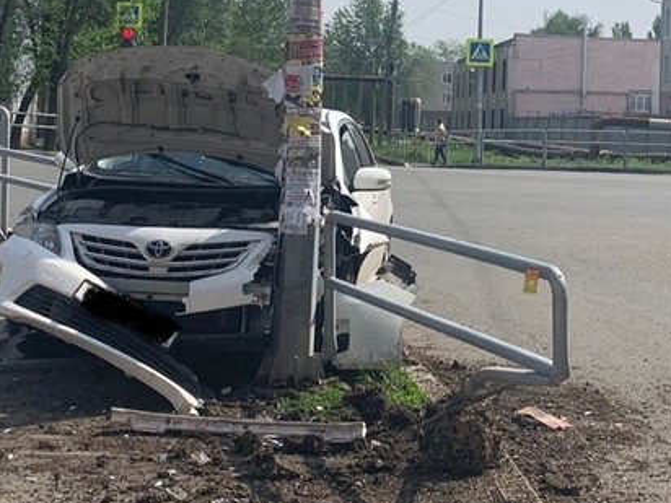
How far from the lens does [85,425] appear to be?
6524 mm

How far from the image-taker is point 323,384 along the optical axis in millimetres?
7201

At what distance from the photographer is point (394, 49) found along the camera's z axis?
7113 cm

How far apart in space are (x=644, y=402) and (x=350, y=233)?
200 centimetres

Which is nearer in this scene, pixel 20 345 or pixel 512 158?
pixel 20 345

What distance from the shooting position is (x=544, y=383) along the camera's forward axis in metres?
5.62

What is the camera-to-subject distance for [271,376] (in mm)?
7167

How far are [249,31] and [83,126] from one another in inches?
2206

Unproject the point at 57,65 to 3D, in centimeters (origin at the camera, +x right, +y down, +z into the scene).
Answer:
(-913, -611, 4338)

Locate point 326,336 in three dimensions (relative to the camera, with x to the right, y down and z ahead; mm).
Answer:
(-50, 481, 7438)

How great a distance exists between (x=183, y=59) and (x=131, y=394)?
2154 millimetres

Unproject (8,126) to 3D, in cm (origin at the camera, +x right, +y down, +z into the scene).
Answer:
(-327, -126, 1322)

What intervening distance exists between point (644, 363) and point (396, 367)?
2.09 meters

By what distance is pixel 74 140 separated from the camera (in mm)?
8705

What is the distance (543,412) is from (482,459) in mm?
1456

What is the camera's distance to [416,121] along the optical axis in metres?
24.0

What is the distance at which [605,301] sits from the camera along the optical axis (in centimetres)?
1107

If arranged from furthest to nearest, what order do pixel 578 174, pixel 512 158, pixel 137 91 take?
pixel 512 158 > pixel 578 174 > pixel 137 91

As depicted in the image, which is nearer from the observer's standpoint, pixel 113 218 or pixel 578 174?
pixel 113 218

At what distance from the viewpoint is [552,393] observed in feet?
25.5

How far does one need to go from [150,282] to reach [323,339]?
1029mm

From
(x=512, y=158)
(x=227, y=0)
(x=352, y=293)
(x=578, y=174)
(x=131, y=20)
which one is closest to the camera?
(x=352, y=293)

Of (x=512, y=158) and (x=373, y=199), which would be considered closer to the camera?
(x=373, y=199)
